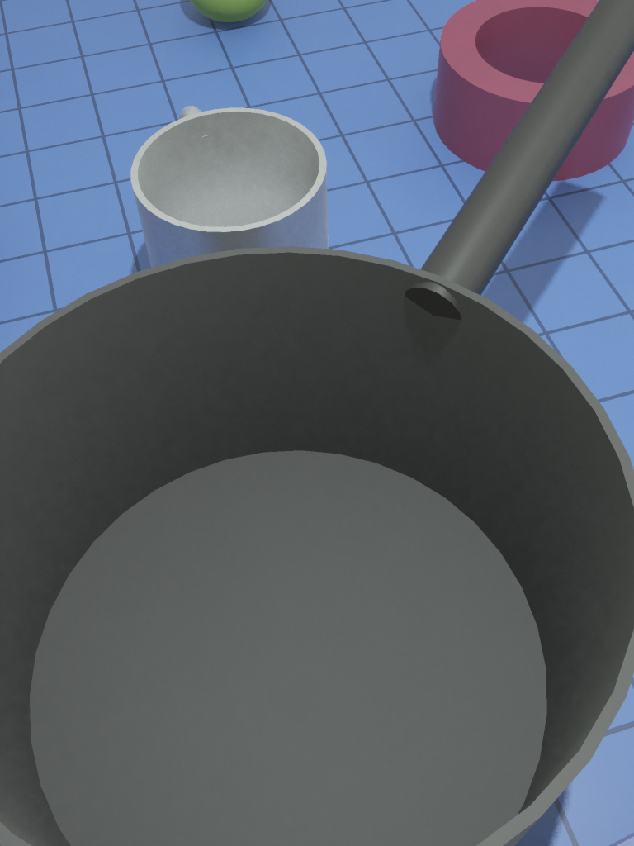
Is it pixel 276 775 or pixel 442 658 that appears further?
pixel 442 658

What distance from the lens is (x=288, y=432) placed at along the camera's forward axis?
37.3cm

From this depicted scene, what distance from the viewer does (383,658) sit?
327mm

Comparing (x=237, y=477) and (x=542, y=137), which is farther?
(x=237, y=477)

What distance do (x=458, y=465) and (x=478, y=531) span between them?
1.24 inches

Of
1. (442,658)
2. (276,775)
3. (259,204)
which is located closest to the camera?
(276,775)

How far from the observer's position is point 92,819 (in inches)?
11.68

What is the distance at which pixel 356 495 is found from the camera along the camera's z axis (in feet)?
1.212

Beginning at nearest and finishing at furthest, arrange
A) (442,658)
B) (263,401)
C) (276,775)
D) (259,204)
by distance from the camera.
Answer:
(276,775) → (442,658) → (263,401) → (259,204)

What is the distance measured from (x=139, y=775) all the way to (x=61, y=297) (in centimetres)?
24.2

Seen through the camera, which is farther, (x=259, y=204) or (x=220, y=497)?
(x=259, y=204)

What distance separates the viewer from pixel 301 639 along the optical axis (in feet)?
1.091

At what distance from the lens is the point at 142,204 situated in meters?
0.370

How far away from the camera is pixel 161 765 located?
306 mm

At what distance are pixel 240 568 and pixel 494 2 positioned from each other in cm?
36.6

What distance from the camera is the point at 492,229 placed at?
11.65 inches

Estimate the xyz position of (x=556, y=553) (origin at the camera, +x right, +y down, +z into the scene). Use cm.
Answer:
(8.1, 4.4, 30.1)

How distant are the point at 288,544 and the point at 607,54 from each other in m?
0.220

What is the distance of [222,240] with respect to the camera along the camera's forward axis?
1.188ft

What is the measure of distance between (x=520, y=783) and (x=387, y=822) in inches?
1.84

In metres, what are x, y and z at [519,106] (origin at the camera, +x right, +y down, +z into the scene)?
(0.104, -0.163, 0.459)

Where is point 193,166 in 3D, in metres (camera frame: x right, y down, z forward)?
(-0.059, -0.122, 0.424)

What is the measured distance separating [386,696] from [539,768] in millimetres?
57
